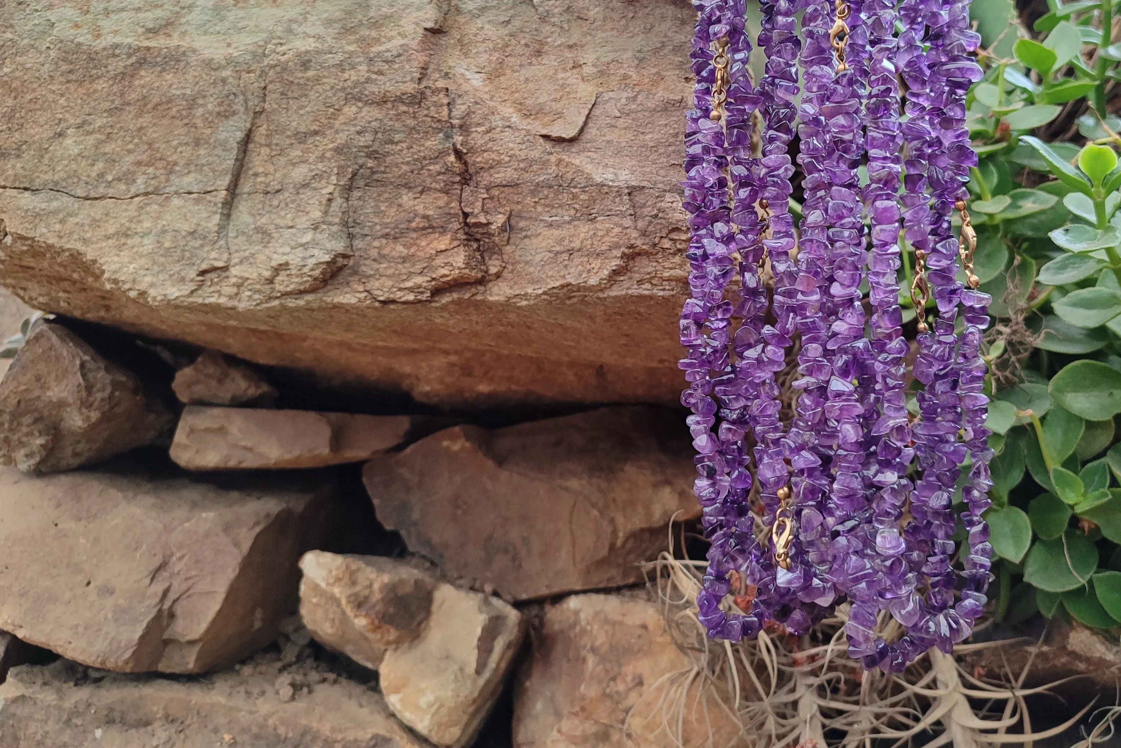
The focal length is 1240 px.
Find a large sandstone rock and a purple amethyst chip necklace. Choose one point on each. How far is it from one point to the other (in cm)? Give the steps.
Large sandstone rock: at (543, 499), depth ≈ 38.5 cm
Purple amethyst chip necklace: at (850, 234), depth ≈ 27.7 cm
Offset across the image ≈ 11.6 cm
Depth offset = 38.5 - 27.7 = 10.8 cm
Distance = √(offset across the image² + depth offset²) = √(11.6² + 10.8²) = 15.8 cm
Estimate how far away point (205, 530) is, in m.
0.387
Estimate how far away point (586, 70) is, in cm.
35.0
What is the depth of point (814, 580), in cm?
29.2
